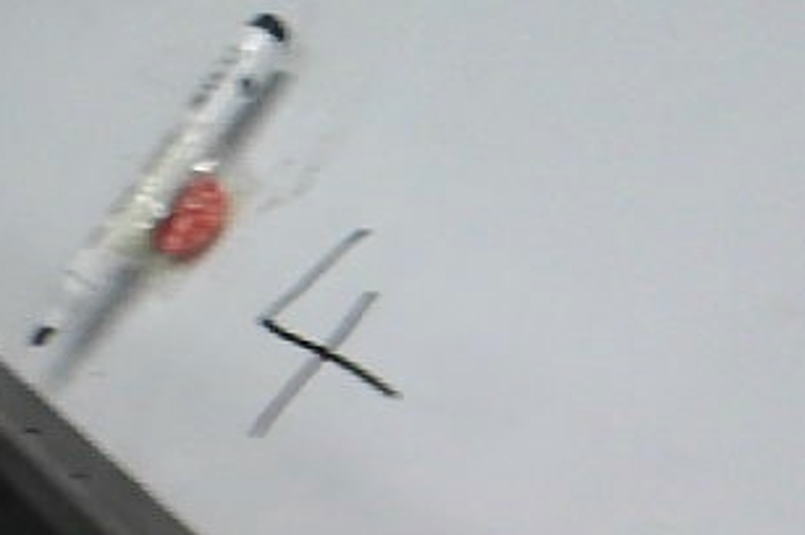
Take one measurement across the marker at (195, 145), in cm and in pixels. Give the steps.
Actual size ~ 12.9 cm
Endpoints: (57, 335), (284, 26)
Size in pixels = sqrt((284 - 57)**2 + (335 - 26)**2) = 383 px
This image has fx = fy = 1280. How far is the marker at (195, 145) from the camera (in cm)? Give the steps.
Depth = focal length * actual size / size in pixels = 1280 * 12.9 / 383 = 43.1 cm
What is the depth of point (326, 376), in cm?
36.4
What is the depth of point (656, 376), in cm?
30.9
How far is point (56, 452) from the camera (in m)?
0.41
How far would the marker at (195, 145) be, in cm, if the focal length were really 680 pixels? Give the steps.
Depth = focal length * actual size / size in pixels = 680 * 12.9 / 383 = 22.9 cm
